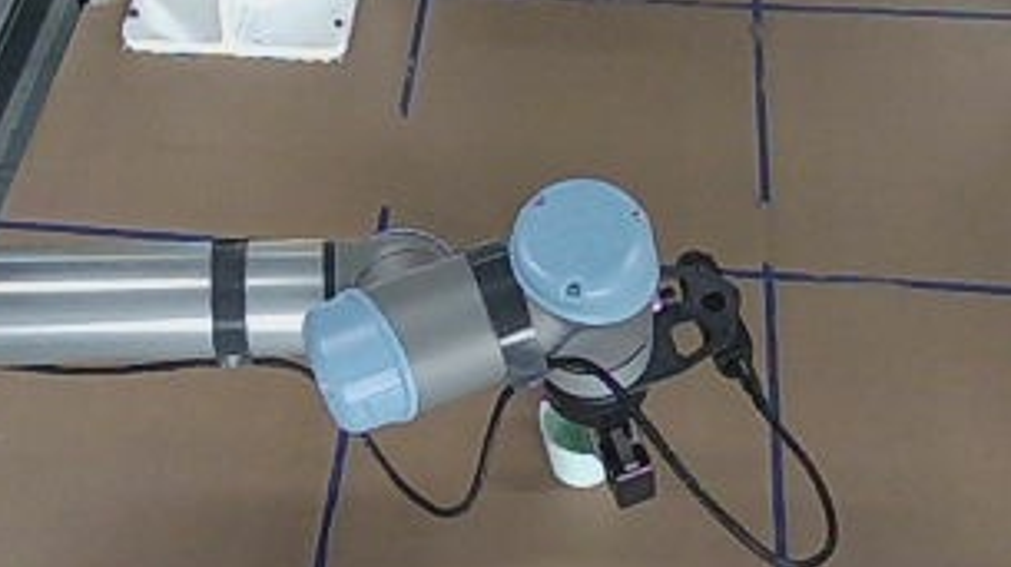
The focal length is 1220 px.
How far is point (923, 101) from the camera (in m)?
1.382
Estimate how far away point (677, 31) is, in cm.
144.4
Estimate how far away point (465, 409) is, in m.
1.148
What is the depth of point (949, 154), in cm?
133.7
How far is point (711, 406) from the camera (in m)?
1.152
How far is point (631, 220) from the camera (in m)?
0.639
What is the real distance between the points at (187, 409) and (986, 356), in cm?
76.6
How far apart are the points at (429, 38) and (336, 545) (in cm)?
63.3
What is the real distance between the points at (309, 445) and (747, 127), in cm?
59.2
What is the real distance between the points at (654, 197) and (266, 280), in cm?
62.5
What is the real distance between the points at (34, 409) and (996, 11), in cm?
115.4
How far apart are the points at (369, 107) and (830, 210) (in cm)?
51.7
